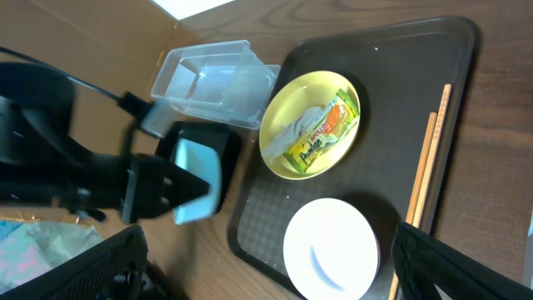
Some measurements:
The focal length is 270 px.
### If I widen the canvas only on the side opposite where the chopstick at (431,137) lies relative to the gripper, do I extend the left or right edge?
Left

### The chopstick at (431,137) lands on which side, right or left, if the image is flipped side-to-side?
Left

